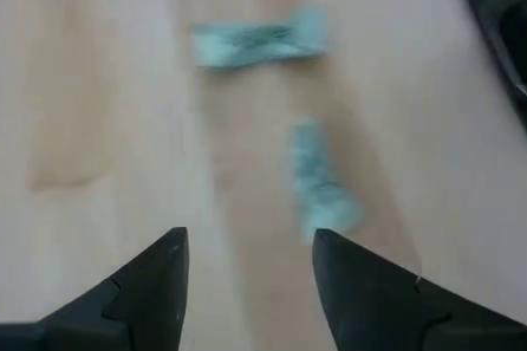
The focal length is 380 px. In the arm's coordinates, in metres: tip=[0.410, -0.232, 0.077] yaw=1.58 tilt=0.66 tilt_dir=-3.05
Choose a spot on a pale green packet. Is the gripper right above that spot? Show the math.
Pale green packet: pixel (233, 45)
Going straight down, the gripper lands at: (250, 265)
Gap right in the picture: about -0.005 m
Gap up in the picture: about 0.102 m
Picture right, in the arm's axes = (cos(yaw), sin(yaw)) = (cos(1.58), sin(1.58)) = (-0.009, 1.000)
Picture up, in the arm's axes = (-sin(yaw), cos(yaw)) = (-1.000, -0.009)
Move = gap right * picture right + gap up * picture up = -0.005 * (-0.009, 1.000) + 0.102 * (-1.000, -0.009) = (-0.102, -0.006) m
New position = tip + move = (0.410, -0.232) + (-0.102, -0.006) = (0.308, -0.238) m
Length of the move = sqrt((-0.102)^2 + (-0.006)^2) = 0.102 m
Lined up (within 0.02 m)? 0.102 >= 0.02, so no
